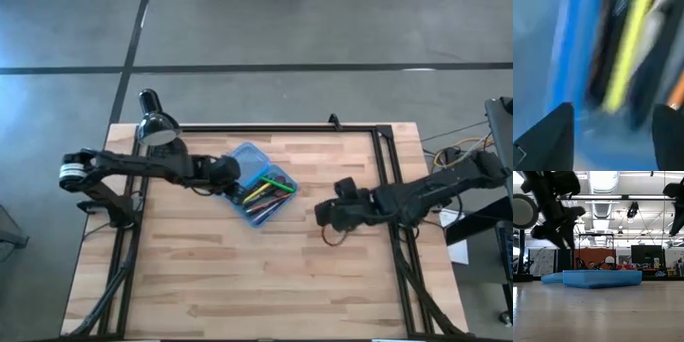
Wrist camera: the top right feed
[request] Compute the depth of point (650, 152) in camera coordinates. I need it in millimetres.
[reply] ~227 millimetres
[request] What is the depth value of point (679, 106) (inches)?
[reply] ~8.9 inches
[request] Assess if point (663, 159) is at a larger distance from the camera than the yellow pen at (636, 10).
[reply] no
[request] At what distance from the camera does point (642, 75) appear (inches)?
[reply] ~8.7 inches
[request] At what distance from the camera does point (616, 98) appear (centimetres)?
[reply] ~21.2 centimetres
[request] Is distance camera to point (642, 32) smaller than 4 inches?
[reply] no
